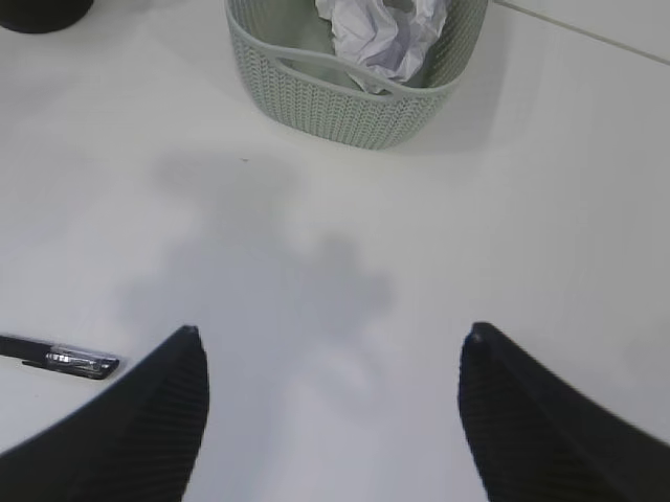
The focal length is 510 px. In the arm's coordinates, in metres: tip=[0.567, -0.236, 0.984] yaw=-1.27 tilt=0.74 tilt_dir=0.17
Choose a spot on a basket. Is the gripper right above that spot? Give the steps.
Basket: at (356, 116)
Spot straight below the gripper: (288, 371)
Gap right in the image ≈ 0.039 m
Gap up in the image ≈ 0.155 m
Image right, in the arm's axes = (cos(yaw), sin(yaw)) = (cos(-1.27), sin(-1.27)) = (0.296, -0.955)
Image up, in the arm's axes = (-sin(yaw), cos(yaw)) = (0.955, 0.296)
Move = gap right · image right + gap up · image up = 0.039 · (0.296, -0.955) + 0.155 · (0.955, 0.296) = (0.160, 0.009) m
Target = tip + move = (0.567, -0.236) + (0.160, 0.009) = (0.727, -0.227) m
Length of the move = √(0.160² + 0.009²) = 0.160 m
Lined up (within 0.02 m)? 0.160 ≥ 0.02, so no
